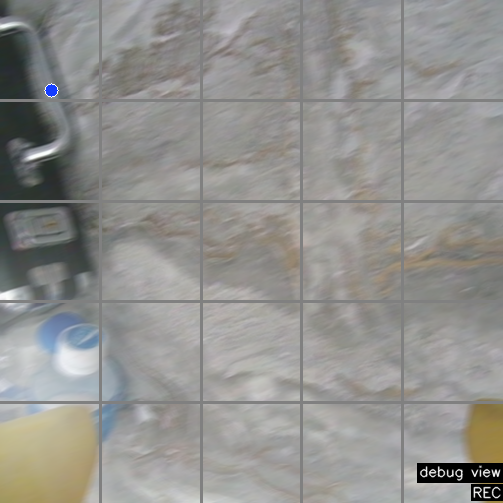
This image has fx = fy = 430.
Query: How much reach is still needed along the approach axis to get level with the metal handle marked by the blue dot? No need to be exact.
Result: 25 cm
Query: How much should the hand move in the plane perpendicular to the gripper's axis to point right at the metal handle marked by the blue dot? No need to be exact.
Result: Left 16 cm and up 5 cm
